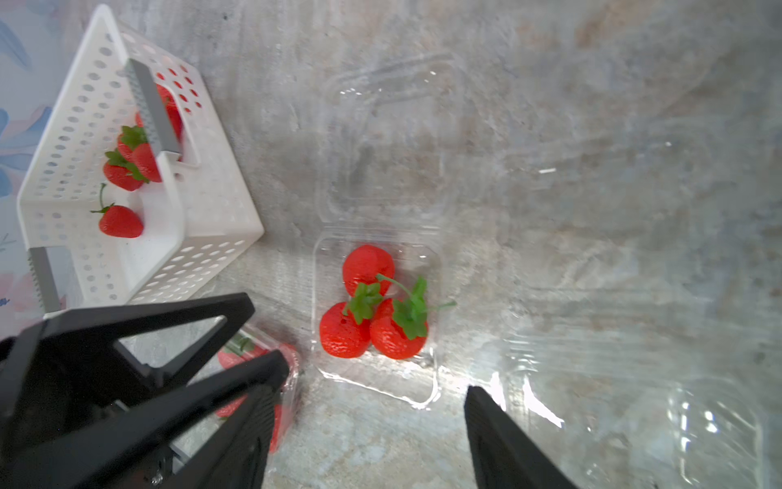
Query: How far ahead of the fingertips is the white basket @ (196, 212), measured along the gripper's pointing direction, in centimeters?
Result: 13.2
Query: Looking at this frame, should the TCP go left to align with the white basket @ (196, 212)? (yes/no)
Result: Yes
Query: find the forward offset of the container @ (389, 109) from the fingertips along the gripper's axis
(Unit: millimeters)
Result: 168
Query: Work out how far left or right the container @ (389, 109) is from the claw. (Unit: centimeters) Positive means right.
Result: +1.0
